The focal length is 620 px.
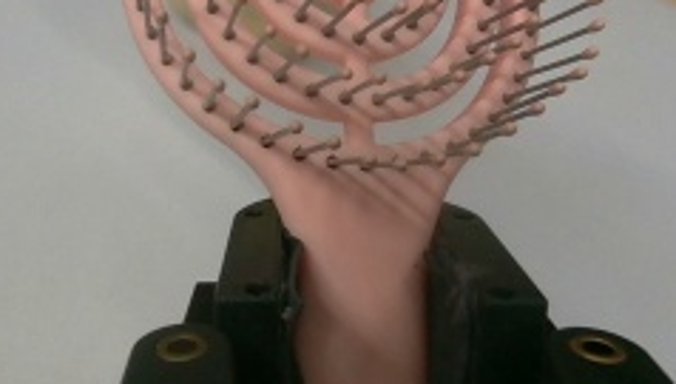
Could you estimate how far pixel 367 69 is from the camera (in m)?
0.085

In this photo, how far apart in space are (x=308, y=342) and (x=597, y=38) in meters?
0.289

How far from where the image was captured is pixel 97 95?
285mm

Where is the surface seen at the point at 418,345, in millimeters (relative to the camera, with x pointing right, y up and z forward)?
(12, -23, 91)

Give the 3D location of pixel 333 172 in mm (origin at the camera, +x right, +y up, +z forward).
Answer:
(-1, 3, 86)

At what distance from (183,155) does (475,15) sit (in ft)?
0.677

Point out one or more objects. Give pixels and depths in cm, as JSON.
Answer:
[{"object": "pink hairbrush", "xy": [359, 35], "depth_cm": 8.2}]

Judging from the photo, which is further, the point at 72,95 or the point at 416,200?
the point at 72,95

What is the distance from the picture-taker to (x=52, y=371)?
21.5cm

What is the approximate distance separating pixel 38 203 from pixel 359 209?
0.208 meters

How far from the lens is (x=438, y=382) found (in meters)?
0.086

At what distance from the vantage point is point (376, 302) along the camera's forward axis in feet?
0.294

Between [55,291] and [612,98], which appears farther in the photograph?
[612,98]

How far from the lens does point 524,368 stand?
7.6cm

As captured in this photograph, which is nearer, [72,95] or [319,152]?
[319,152]

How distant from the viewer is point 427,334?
0.092 meters

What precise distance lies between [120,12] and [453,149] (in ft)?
0.905

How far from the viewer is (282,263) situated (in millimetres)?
84
